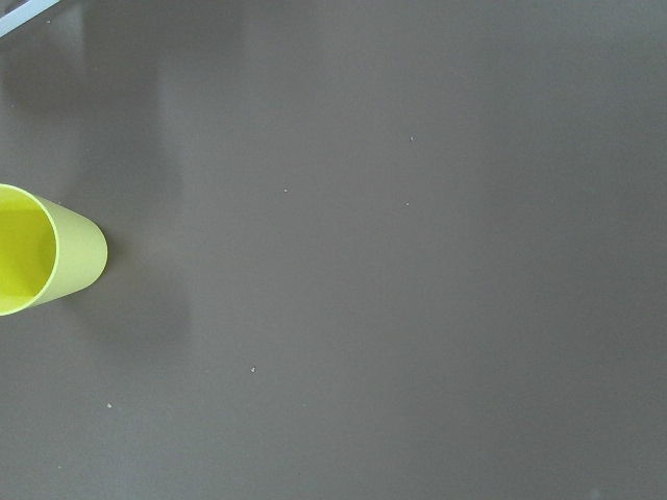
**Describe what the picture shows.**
A yellow-green cup is partly in view at the left edge of a mostly bare grey surface, with a pale strip in the top left corner.

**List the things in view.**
yellow-green cup, pale strip, grey surface

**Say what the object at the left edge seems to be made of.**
It seems to be made of plastic.

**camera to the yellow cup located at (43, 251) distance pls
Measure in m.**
Maybe 0.354 m.

